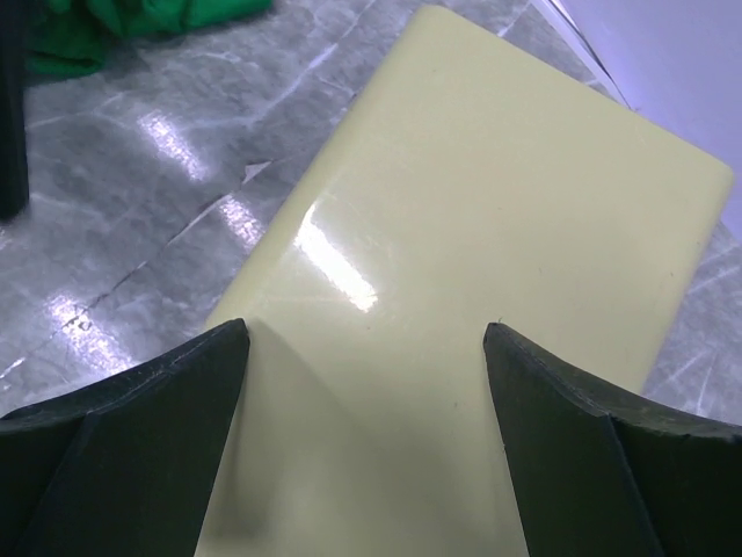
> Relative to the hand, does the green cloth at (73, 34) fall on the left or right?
left
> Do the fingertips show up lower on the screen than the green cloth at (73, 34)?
yes
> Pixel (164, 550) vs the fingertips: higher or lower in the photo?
lower
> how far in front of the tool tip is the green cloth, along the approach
24.6 cm
